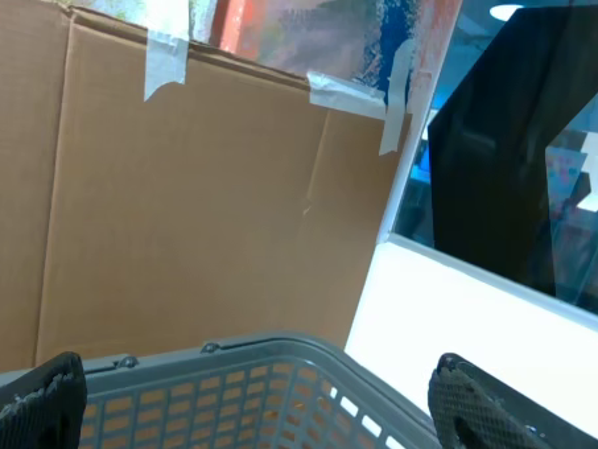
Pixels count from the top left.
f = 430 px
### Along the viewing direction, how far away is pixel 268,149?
~23.3 in

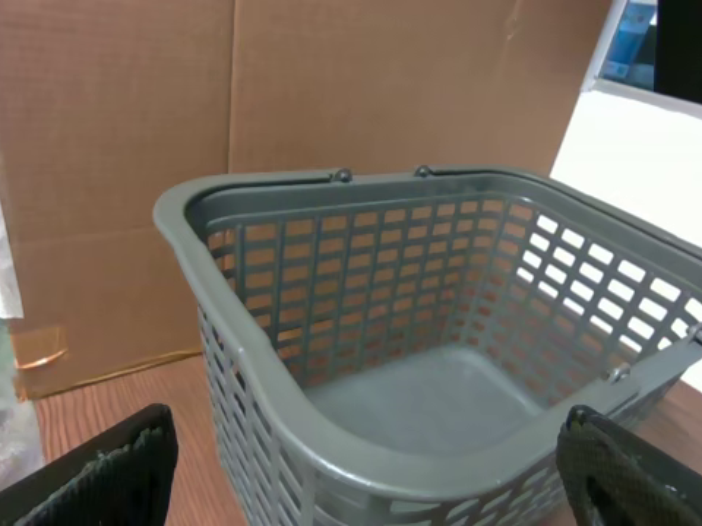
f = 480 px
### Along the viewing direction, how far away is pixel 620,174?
~29.6 in

